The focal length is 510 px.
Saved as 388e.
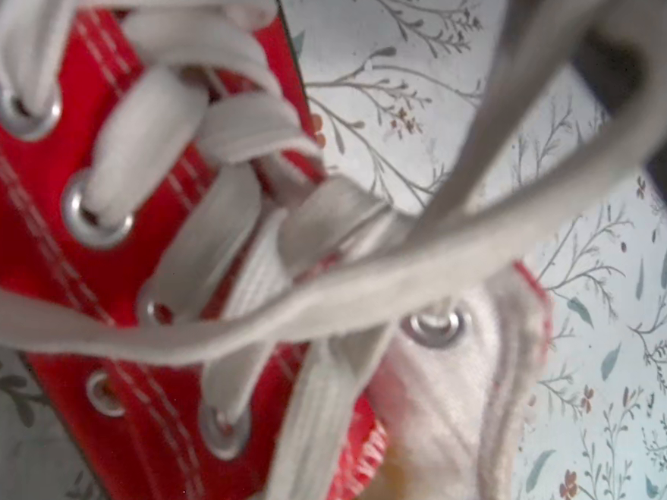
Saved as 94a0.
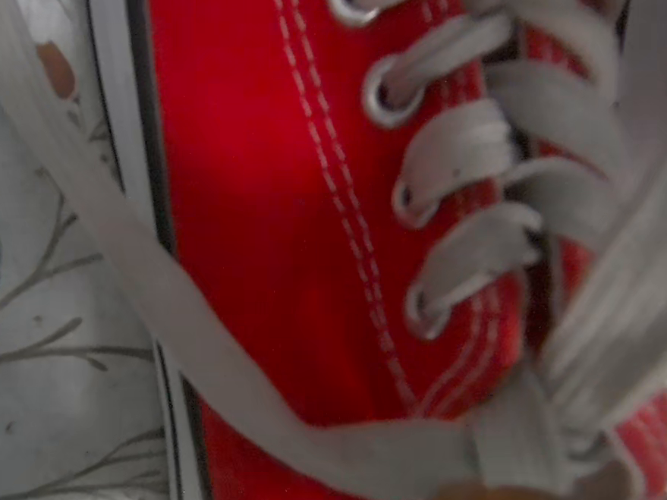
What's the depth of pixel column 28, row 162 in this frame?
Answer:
8.6 cm
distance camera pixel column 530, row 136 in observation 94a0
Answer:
8.2 cm
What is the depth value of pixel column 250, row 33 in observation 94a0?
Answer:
7.8 cm
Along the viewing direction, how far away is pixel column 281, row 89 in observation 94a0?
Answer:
8.0 cm
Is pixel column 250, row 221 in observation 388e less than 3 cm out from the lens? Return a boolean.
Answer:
False
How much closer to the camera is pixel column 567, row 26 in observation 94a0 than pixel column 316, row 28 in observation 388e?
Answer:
8.6 cm
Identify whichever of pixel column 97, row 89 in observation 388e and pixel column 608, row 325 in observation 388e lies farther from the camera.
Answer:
Pixel column 608, row 325 in observation 388e
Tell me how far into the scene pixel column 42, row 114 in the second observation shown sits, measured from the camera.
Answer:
8.8 cm
